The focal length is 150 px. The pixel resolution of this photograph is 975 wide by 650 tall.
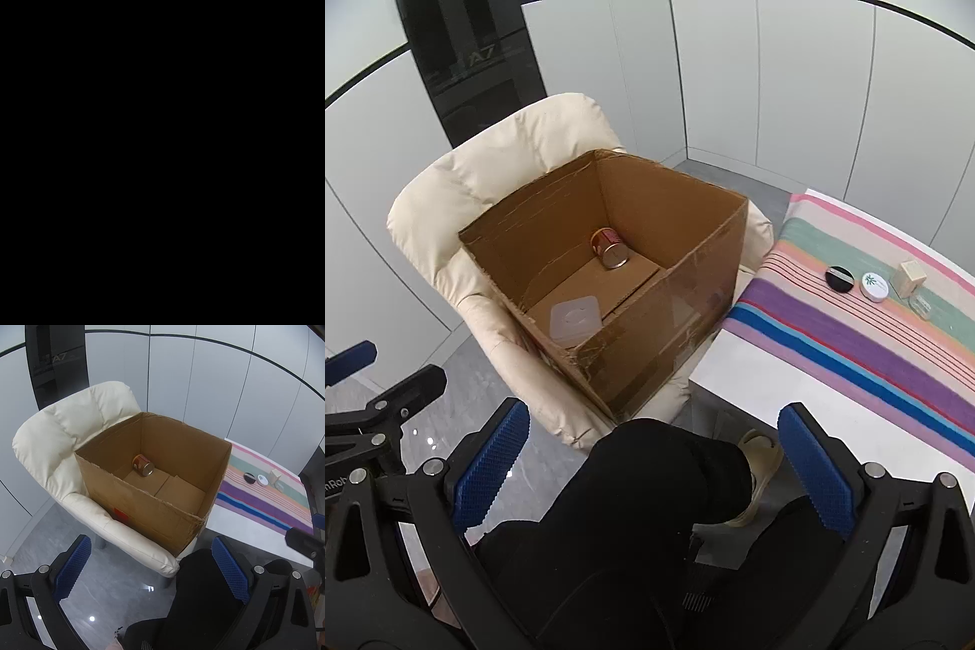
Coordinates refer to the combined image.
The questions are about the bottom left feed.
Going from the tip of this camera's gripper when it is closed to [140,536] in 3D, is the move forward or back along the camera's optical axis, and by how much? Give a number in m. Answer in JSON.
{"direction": "forward", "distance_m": 0.178}

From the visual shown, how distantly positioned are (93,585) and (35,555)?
1.482 feet

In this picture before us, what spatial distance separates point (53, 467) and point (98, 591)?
64.5 cm

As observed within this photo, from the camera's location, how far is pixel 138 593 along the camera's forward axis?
63.0 centimetres

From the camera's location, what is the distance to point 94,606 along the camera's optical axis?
1.794ft

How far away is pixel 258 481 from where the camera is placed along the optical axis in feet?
1.799

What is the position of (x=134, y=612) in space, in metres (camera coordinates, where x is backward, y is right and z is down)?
(-0.562, -0.125, 0.613)

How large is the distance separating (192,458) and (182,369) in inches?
44.82

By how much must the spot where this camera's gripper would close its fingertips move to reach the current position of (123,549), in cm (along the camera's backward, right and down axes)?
(-16.3, -6.9, 8.7)

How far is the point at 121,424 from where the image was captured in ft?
1.296

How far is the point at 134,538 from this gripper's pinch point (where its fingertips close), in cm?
18.3

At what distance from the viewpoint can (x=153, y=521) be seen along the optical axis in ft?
0.955

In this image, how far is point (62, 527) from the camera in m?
0.798

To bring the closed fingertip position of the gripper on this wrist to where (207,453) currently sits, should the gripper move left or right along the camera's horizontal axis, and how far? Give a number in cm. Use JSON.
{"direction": "right", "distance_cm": 14.6}

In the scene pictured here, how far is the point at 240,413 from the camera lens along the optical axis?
1130mm

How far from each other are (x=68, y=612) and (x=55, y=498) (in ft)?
2.209

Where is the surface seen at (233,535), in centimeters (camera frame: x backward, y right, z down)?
(-40.4, 21.3, 13.7)

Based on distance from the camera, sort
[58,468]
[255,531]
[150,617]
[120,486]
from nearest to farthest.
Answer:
[120,486], [58,468], [255,531], [150,617]

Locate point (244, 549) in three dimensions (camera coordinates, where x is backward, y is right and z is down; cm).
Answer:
(-40.5, 26.0, 18.9)

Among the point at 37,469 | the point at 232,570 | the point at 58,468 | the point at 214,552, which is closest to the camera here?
the point at 232,570

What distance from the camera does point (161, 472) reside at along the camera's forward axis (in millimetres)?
578

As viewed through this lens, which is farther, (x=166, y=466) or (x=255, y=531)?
(x=166, y=466)

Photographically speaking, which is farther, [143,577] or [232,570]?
[143,577]

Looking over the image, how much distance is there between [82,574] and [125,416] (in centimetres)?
80.6

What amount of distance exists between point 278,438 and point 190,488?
1.211 m

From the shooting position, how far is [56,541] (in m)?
0.733

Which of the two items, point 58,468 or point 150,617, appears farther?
point 150,617
